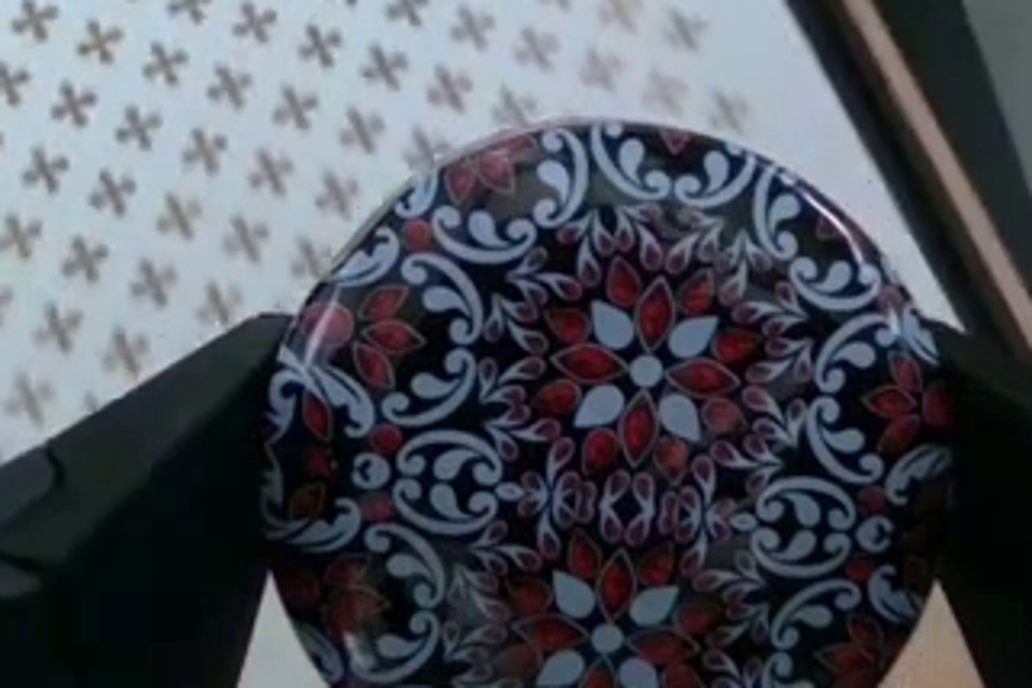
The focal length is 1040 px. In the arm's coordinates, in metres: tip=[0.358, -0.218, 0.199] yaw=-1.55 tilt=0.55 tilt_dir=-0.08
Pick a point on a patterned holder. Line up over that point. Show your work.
Patterned holder: pixel (609, 432)
Where the gripper would land: (608, 368)
Error right in the image ≈ -0.003 m
Error up in the image ≈ -0.006 m
Image right, in the arm's axes = (cos(yaw), sin(yaw)) = (cos(-1.55), sin(-1.55)) = (0.021, -1.000)
Image up, in the arm's axes = (-sin(yaw), cos(yaw)) = (1.000, 0.021)
Move = error right × image right + error up × image up = -0.003 × (0.021, -1.000) + (-0.006) × (1.000, 0.021) = (-0.006, 0.003) m
Goal = tip + move = (0.358, -0.218) + (-0.006, 0.003) = (0.352, -0.215) m
Distance to move = √((-0.006)² + 0.003²) = 0.007 m
Lined up before the move (within 0.02 m)? 0.007 < 0.02, so yes
